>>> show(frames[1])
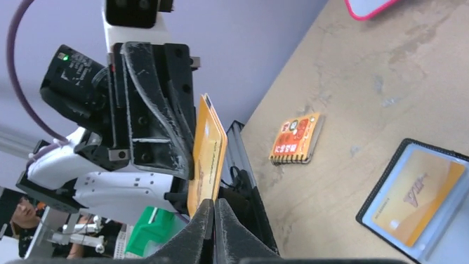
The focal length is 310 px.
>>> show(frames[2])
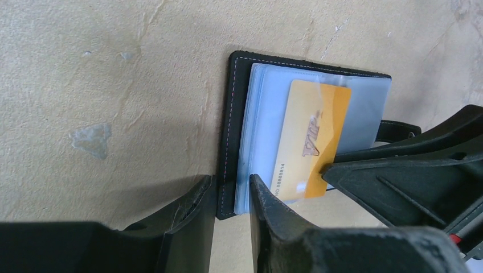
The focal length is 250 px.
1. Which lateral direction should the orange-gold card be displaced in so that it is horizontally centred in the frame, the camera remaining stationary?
left
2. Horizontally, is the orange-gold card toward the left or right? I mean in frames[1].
right
